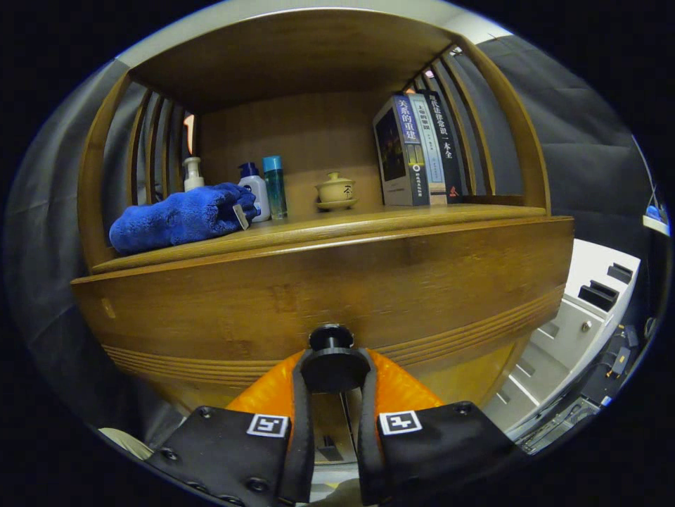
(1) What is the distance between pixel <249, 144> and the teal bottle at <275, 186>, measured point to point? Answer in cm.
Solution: About 17.0 cm.
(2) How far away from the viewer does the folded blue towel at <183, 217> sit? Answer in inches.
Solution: About 7.0 in.
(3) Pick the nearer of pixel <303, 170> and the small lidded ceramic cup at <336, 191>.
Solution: The small lidded ceramic cup at <336, 191>.
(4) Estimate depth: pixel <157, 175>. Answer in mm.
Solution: About 278 mm.
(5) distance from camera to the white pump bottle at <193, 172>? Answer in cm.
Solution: About 36.2 cm.
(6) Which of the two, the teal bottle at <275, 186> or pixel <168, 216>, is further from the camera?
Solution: The teal bottle at <275, 186>.
